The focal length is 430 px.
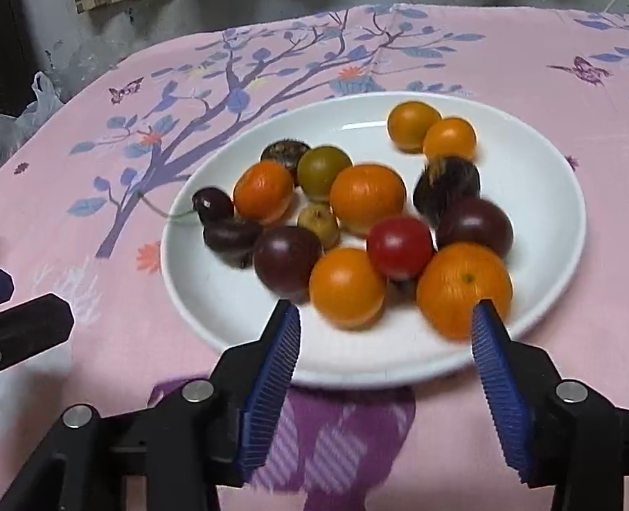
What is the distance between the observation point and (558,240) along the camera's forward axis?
0.660 ft

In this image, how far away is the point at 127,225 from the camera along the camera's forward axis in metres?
0.328

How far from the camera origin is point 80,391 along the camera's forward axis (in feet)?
0.746

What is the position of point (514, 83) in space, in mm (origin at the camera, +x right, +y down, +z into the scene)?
(196, -170, 366)

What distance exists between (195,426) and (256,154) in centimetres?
28.0

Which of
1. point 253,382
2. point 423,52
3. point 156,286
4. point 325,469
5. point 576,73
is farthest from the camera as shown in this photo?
point 423,52

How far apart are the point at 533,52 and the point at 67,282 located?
20.98 inches

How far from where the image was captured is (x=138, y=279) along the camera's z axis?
0.281 m

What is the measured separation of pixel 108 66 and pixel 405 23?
96.6cm

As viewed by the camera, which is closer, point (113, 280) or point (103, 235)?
point (113, 280)

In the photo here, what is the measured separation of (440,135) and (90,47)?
4.155 feet

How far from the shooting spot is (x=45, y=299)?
13.6 centimetres

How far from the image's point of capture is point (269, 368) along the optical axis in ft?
0.289

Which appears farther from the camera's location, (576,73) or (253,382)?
(576,73)

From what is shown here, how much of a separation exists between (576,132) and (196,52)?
0.557 metres

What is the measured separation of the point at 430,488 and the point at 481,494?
2.1cm

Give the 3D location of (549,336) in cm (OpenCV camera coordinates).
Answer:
(11.4, 4.3, 18.5)

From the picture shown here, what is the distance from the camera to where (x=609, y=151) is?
0.860 ft

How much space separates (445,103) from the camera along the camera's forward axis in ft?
1.015

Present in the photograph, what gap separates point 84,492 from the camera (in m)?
0.054

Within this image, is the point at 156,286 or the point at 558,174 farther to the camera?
the point at 156,286

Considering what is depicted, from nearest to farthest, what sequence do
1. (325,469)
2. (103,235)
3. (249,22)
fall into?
(325,469)
(103,235)
(249,22)

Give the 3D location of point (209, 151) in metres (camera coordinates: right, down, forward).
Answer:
(-0.100, -0.094, 0.383)
